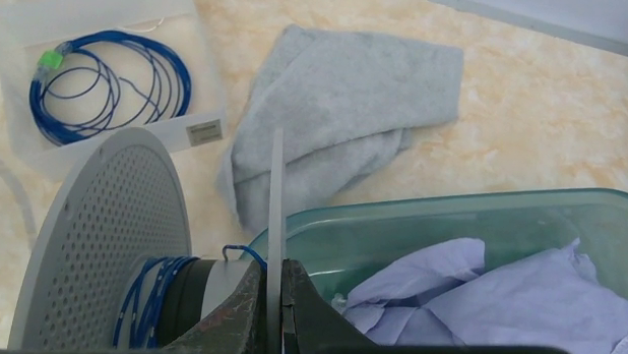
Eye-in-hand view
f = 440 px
Assess: is the grey cloth near [350, 86] too wide for a finger spread of 3.6 inches?
A) Yes B) No
Answer: A
Where the teal bin near [347, 239] currently is, that's where the grey cloth near [350, 86] should go; what's the move in the camera's left/right, up/down and forward/back directions?
A) 0.4 inches to the left, 5.3 inches down, 2.4 inches back B) 0.4 inches to the left, 5.3 inches up, 2.4 inches back
Answer: A
